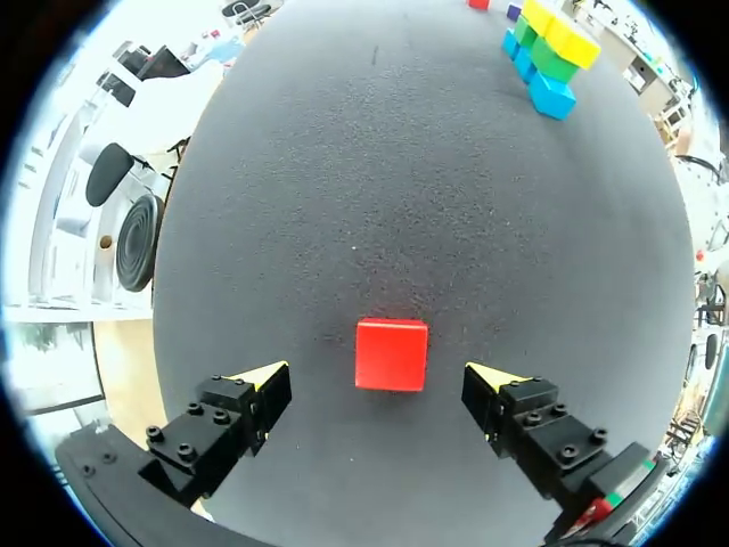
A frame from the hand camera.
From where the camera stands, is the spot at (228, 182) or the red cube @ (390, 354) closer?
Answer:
the red cube @ (390, 354)
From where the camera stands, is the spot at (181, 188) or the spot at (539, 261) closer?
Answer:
the spot at (539, 261)
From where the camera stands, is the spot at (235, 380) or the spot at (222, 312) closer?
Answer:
the spot at (235, 380)
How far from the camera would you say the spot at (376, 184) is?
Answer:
roughly 140 mm
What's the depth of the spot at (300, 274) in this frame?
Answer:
roughly 140 mm
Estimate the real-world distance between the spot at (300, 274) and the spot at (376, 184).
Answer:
roughly 72 mm
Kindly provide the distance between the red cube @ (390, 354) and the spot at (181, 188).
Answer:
roughly 228 mm
